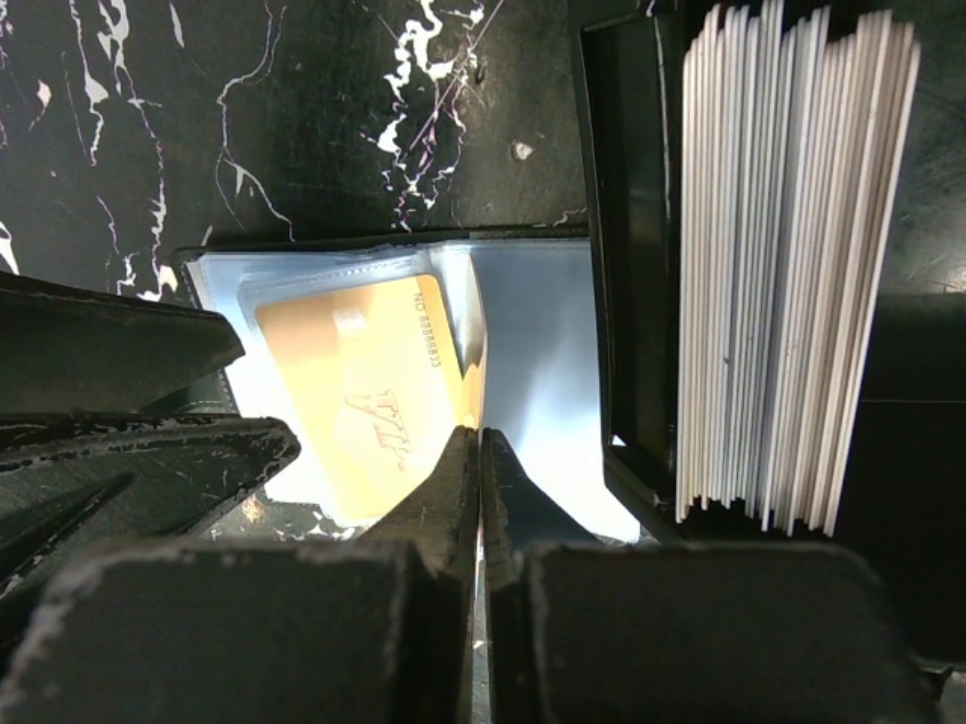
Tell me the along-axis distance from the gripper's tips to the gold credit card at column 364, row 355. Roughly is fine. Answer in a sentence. Looking down the gripper's axis, the fingertips are behind the gold credit card at column 364, row 355 by 3 centimetres.
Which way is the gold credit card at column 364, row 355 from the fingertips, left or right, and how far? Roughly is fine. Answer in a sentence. The arm's lateral step to align the jaws with the gold credit card at column 364, row 355 is 3 centimetres left.
